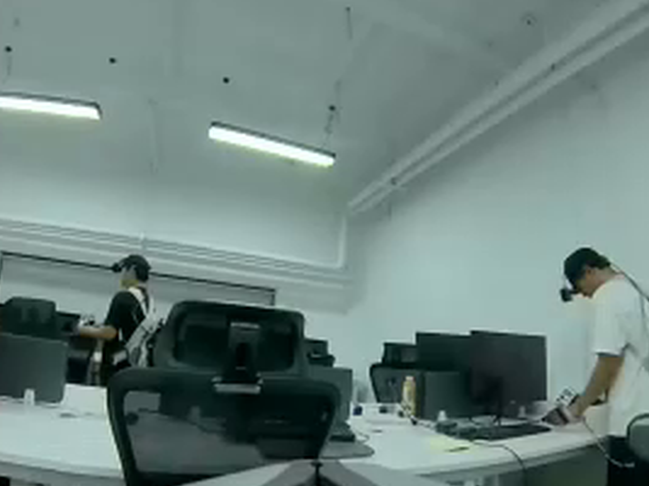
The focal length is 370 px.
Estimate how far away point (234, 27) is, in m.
2.59
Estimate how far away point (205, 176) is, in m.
4.29
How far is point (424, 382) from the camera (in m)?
1.71
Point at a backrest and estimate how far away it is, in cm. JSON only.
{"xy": [181, 428], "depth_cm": 71.6}
